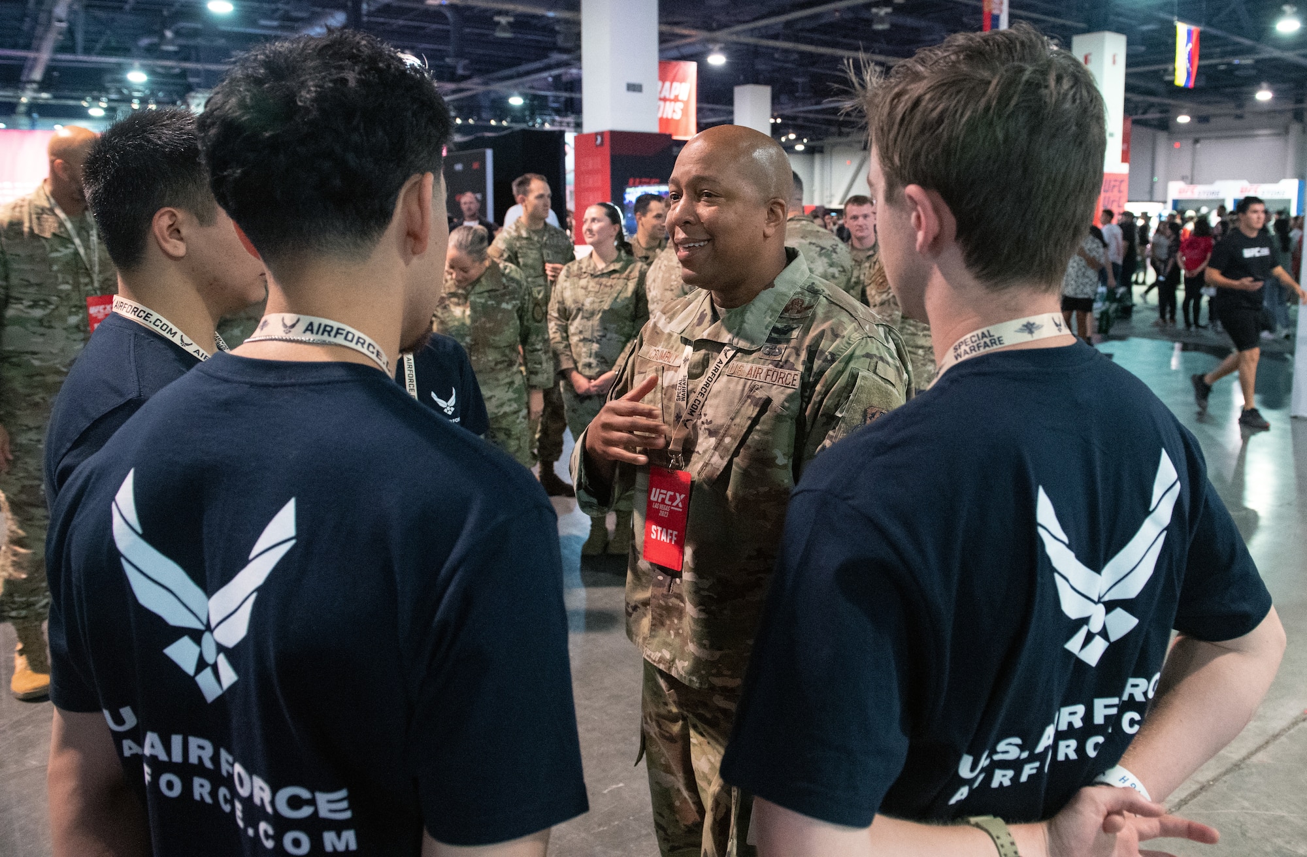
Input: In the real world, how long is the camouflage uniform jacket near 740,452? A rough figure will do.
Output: 65 cm
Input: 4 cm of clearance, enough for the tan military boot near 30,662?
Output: nope
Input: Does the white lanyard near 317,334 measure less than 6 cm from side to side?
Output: yep
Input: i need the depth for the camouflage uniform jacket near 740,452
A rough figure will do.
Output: 181 cm
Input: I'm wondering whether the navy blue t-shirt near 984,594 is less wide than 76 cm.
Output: yep
